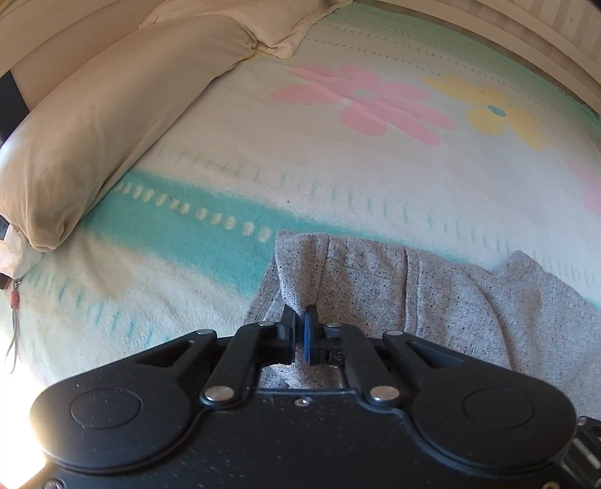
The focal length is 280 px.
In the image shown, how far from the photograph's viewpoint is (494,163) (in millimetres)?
376

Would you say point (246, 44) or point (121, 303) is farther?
point (246, 44)

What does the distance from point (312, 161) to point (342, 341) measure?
0.276 metres

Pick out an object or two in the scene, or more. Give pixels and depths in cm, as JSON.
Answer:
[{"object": "wide bed", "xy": [338, 180], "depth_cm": 32.0}, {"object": "long cream pillow", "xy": [98, 124], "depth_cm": 23.1}]

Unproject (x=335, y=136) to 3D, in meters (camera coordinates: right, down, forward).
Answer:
(0.039, -0.152, 0.360)

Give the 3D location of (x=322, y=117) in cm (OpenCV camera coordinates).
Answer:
(2.4, -19.2, 38.0)

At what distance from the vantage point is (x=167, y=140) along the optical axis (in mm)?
336

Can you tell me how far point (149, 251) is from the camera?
0.826 feet

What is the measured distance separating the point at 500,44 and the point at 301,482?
4.591 ft

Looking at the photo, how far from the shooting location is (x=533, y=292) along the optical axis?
22.9cm

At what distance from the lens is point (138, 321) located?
21.4 cm

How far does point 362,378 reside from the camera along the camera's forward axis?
0.066 m

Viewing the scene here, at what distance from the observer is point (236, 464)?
4.0 centimetres

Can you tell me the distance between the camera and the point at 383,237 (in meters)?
0.285

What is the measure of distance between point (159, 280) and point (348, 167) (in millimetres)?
247

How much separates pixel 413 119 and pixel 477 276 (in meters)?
0.293

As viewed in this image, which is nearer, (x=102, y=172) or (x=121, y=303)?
(x=121, y=303)

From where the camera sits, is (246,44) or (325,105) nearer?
(325,105)
